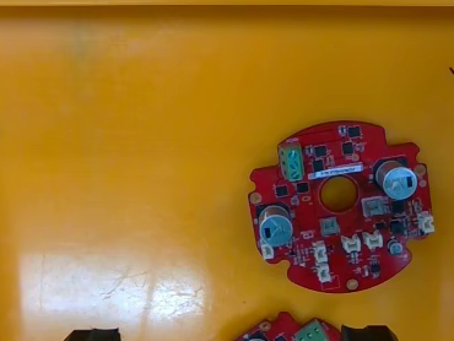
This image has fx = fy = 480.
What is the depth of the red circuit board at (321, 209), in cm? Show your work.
Physical size ≈ 9.2 cm
Endpoints: (252, 219), (430, 194)
Size in pixels = √((430 − 252)² + (219 − 194)²) = 180 px
Distance from the camera = focal length × physical size ÷ size in pixels = 480 × 9.2 ÷ 180 = 24.5 cm
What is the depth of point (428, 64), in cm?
23.4
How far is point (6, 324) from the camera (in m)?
0.28
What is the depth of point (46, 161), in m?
0.25
